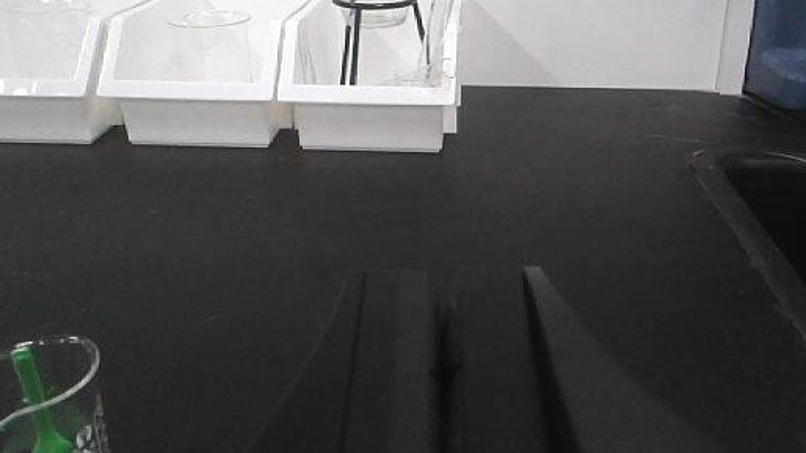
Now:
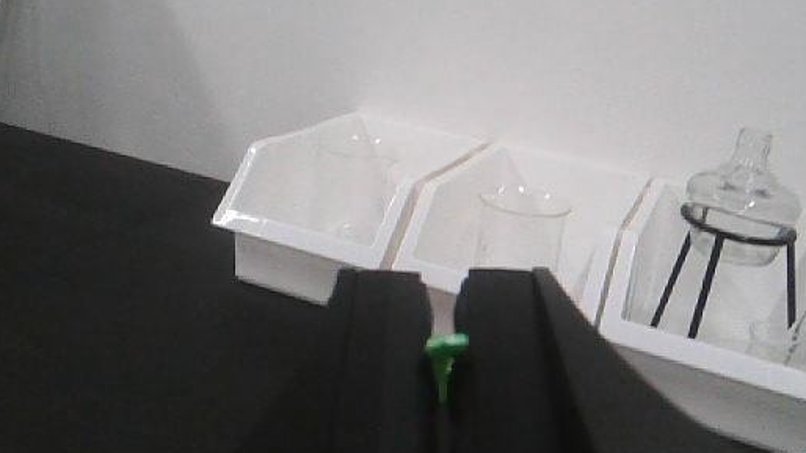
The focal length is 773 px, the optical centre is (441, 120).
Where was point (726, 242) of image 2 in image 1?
[365, 11]
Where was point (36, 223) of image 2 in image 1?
out of view
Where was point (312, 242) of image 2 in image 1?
[18, 87]
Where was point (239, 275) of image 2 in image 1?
out of view
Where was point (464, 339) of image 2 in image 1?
on the gripper
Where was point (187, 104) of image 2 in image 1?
out of view
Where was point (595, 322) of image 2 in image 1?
[274, 91]
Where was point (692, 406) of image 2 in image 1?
[360, 136]
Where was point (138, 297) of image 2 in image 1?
out of view
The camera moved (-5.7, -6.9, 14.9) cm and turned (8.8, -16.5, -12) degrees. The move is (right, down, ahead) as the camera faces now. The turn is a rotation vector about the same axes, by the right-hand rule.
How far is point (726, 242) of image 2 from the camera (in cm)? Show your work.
Match in image 1: (365, 11)
Lens distortion: small
Corrected for the turn = (365, 11) rotated by (-8.8, 16.5, 12) degrees = (600, 140)
Shift in x = 600 - 726 = -126 px
Pixels from centre = 600 - 441 = 159 px
Depth = (focal length × move right - pixels from centre × move ahead) / shift = (773 × (-5.7) - 159 × 14.9) / (-126) = (-4406.1 - 2369.1) / (-126) = -6775.2 / (-126) = 53.8 cm
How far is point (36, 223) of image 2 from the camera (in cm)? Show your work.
Match in image 1: out of view, so can't triangulate
Depth ≈ 72.1 cm
